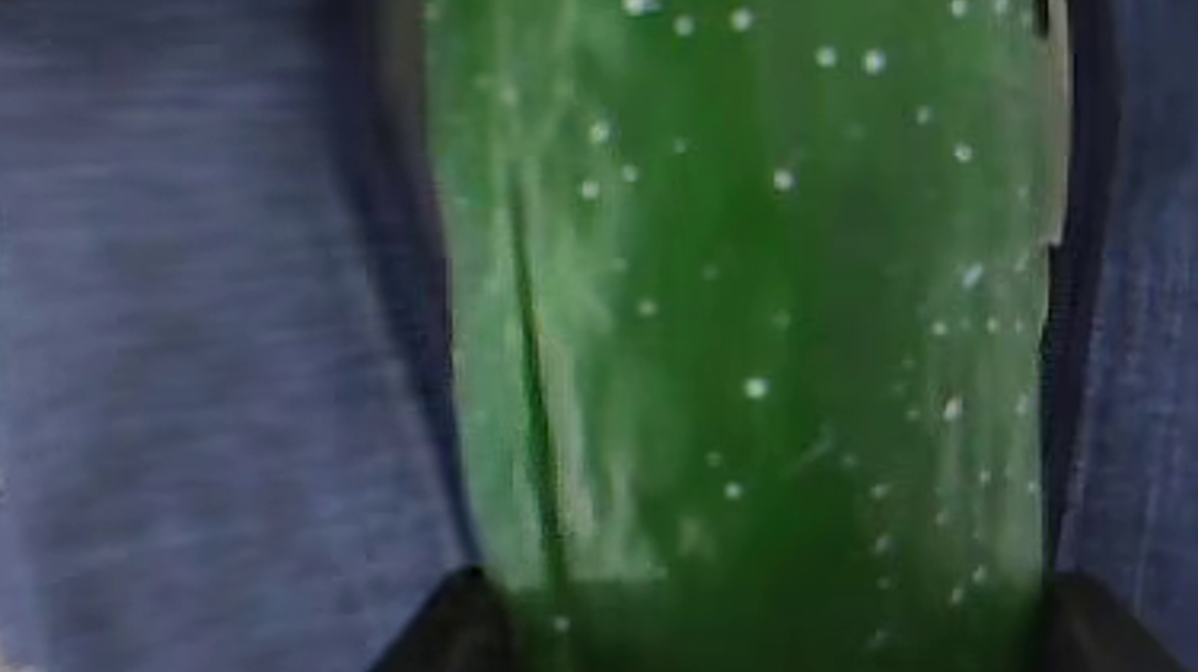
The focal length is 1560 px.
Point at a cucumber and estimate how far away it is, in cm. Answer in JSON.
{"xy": [750, 141], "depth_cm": 9.7}
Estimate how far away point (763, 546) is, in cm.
10.1
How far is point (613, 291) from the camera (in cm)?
9.9
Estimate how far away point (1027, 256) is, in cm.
10.7
